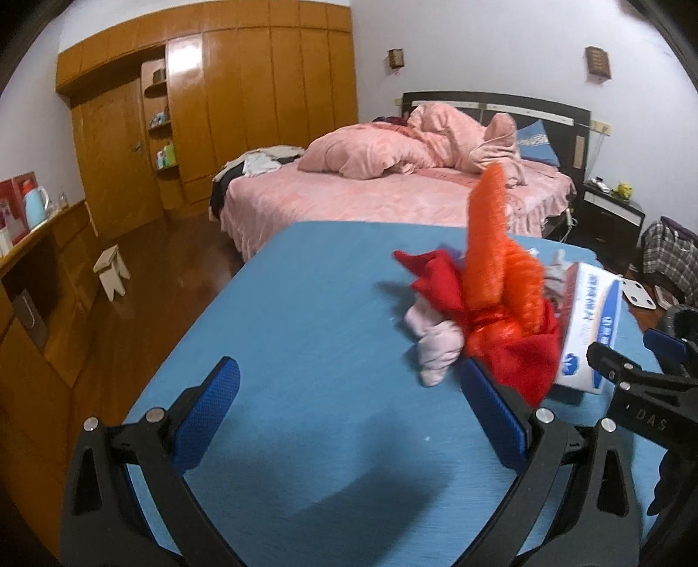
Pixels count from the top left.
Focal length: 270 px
### I need to know: is pixel 299,249 over 800 millimeters from the camera?
No.

### I need to know: is pixel 521,191 over 2000 millimeters from the camera?
No.

### I need to know: is pixel 448,129 over 700 millimeters from the camera?
Yes.

### I need to know: is pixel 562,295 over 90 millimeters from the camera?
Yes.

### I need to know: is pixel 259,130 over 1000 millimeters from the camera?
Yes.

### I need to know: is pixel 248,432 over 220 millimeters from the camera?
No.

### How distant is pixel 259,130 from pixel 562,295?
3146 millimeters.

### i need the depth for pixel 569,333
156 millimeters.

